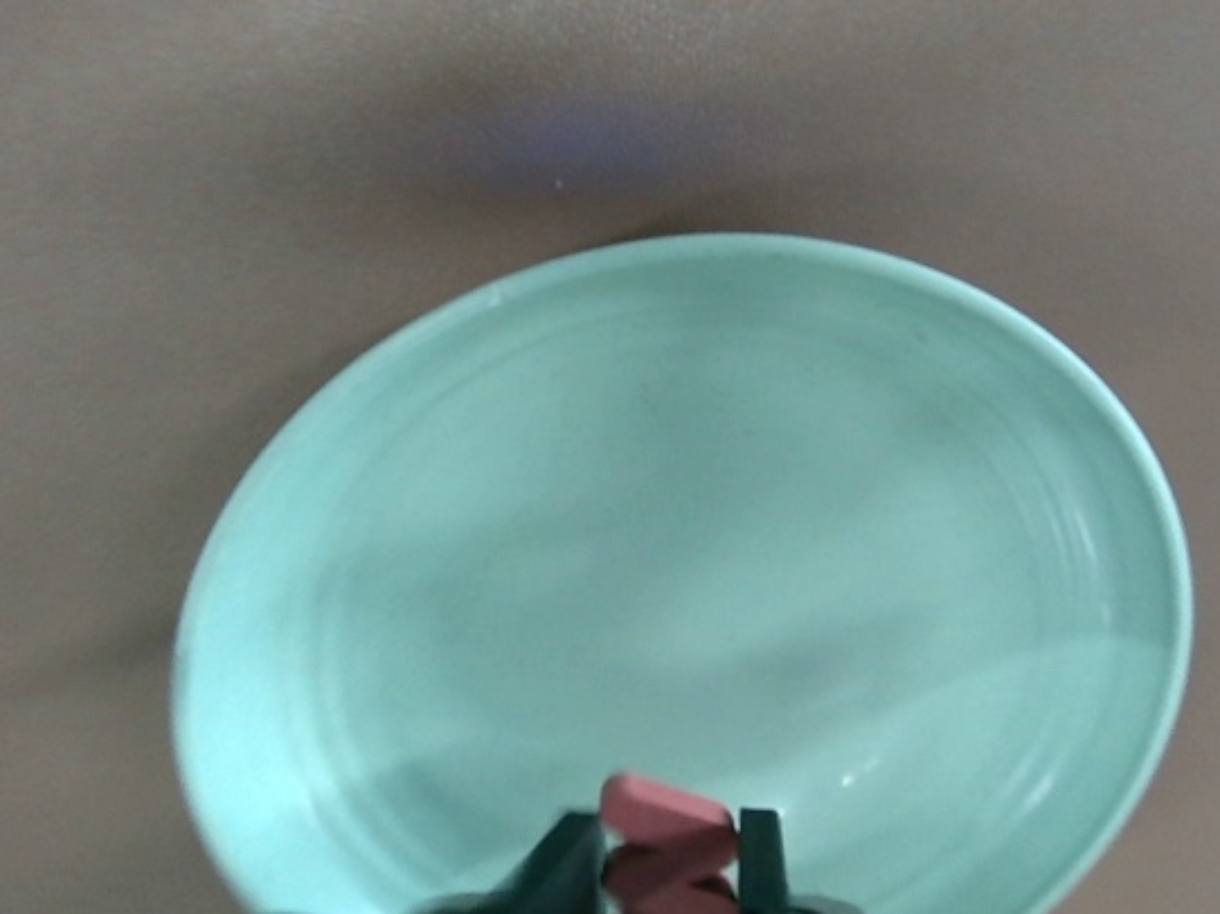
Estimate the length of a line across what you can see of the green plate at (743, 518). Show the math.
Physical size: about 18.1 cm
Edges: (194, 578), (1189, 599)
Size in the image = sqrt((1189 - 194)^2 + (599 - 578)^2) = 995 px
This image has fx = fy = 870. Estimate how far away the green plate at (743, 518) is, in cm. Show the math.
Distance from the camera = focal length * physical size / size in the image = 870 * 18.1 / 995 = 15.8 cm
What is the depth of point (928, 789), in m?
0.21
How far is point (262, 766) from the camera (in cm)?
16.8
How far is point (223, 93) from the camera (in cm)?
13.4
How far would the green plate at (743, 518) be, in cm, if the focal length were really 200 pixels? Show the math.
Distance from the camera = focal length * physical size / size in the image = 200 * 18.1 / 995 = 3.6 cm
